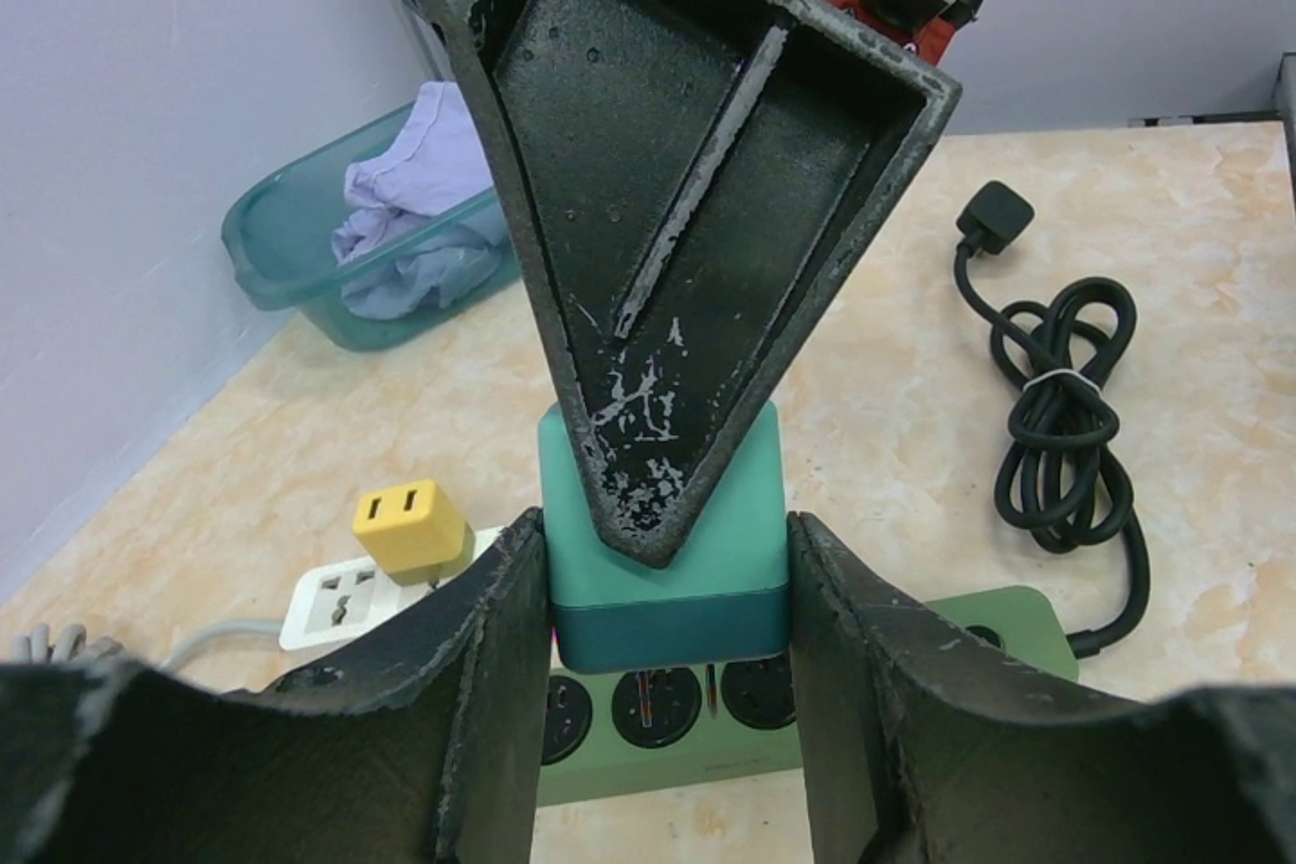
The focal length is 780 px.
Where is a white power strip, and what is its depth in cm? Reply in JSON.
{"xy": [350, 598], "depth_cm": 38.3}
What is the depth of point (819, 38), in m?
0.097
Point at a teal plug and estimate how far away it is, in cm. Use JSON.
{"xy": [690, 612], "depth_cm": 12.9}
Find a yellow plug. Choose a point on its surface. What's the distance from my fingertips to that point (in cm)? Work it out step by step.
Where the fingertips would meet: pixel (673, 533), depth ≈ 14.9 cm
Yellow plug: pixel (414, 531), depth ≈ 35.0 cm
Forward = object depth - fingertip depth = 35.0 - 14.9 = 20.1 cm
Right of the fingertips ≈ -11.6 cm
Down from the fingertips ≈ 2.6 cm
Distance = √(forward² + right² + down²) = √(20.1² + (-11.6)² + 2.6²) = 23.4 cm
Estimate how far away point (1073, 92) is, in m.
0.602
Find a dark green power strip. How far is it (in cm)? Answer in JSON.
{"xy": [720, 751], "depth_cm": 28.9}
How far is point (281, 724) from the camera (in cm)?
4.3
